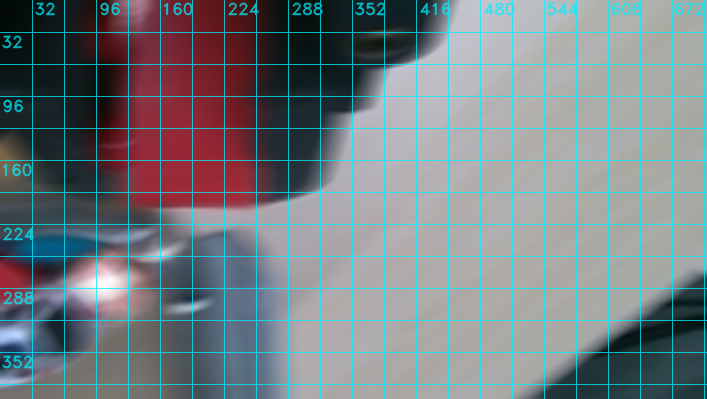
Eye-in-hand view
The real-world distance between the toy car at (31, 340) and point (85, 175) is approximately 7.7 inches.
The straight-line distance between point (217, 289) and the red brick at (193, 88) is 4.6 inches.
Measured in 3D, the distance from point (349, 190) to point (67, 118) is 9.6 inches.
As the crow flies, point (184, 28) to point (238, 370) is 6.0 inches.
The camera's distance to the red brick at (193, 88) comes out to 3.6 inches.
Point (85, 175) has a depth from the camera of 3.8 inches.
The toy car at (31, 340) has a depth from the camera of 10.1 inches.
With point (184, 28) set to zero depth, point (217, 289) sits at 4.3 inches.
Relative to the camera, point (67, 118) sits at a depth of 3.1 inches.
